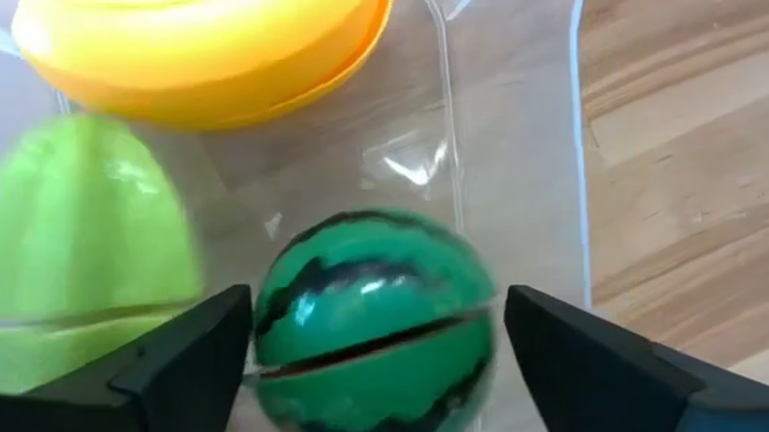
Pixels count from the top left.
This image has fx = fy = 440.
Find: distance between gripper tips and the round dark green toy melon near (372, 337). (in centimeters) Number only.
2.7
